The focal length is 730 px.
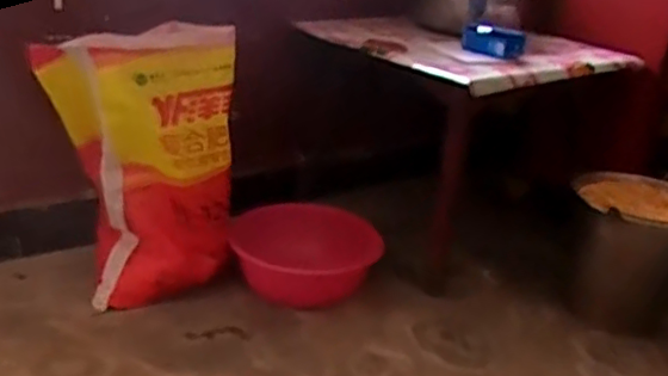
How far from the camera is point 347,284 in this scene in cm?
166.3

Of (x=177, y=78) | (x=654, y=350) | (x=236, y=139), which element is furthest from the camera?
(x=236, y=139)

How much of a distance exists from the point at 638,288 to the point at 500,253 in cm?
33.5

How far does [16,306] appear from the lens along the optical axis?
5.179 feet

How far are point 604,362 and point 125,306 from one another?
1032mm

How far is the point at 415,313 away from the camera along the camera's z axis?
1.644m

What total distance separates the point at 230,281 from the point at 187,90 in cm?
43.5

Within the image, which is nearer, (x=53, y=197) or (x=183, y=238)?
(x=183, y=238)

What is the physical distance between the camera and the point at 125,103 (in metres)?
1.447

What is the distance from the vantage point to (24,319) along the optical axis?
1535mm

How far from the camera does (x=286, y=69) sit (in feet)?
6.874

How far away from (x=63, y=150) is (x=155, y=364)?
60.3 cm

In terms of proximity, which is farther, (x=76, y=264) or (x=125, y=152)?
(x=76, y=264)

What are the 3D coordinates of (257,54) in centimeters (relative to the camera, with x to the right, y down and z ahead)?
(-22.1, -38.3, 208.3)

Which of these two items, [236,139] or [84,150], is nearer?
[84,150]

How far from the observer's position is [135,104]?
56.92 inches

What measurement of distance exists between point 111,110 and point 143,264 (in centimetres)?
33.9

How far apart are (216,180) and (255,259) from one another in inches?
8.07

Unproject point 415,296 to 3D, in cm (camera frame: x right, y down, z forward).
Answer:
(19.1, 25.4, 169.3)

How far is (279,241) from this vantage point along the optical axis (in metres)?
1.646

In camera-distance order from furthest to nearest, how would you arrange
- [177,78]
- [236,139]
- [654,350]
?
[236,139] > [654,350] > [177,78]

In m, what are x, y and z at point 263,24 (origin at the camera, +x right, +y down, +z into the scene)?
(-0.198, -0.457, 2.029)

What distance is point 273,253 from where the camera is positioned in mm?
1640
